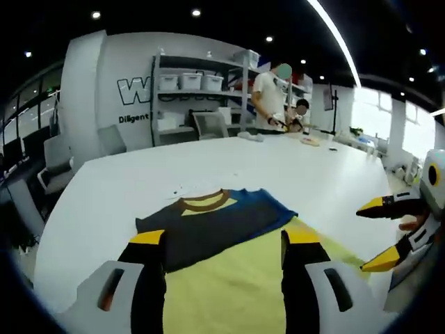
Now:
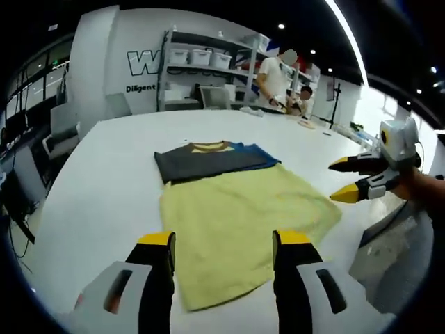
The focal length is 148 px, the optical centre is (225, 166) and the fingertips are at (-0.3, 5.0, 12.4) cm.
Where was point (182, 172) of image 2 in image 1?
[170, 255]
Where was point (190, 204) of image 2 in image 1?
[184, 304]
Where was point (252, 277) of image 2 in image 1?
out of view
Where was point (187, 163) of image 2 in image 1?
[176, 237]
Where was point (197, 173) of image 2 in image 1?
[190, 256]
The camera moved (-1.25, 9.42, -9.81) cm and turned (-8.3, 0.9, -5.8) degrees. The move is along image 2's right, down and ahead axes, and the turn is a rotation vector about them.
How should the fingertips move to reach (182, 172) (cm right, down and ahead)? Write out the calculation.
Same point in image 1: (170, 255)
Lens distortion: too large to triangulate
Estimated depth ≈ 31.6 cm
Right of the camera ≈ -9.6 cm
Down from the camera ≈ 1.2 cm
Offset = (right, down, depth) - fingertips = (-9.6, 1.2, 31.6) - (-0.3, 5.0, 12.4) = (-9.3, -3.8, 19.2) cm
Between the fingers? no
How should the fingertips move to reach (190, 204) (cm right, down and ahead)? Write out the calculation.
Same point in image 1: (184, 304)
Lens distortion: too large to triangulate
Estimated depth ≈ 24.9 cm
Right of the camera ≈ -6.2 cm
Down from the camera ≈ 6.6 cm
Offset = (right, down, depth) - fingertips = (-6.2, 6.6, 24.9) - (-0.3, 5.0, 12.4) = (-5.9, 1.6, 12.5) cm
Between the fingers? no
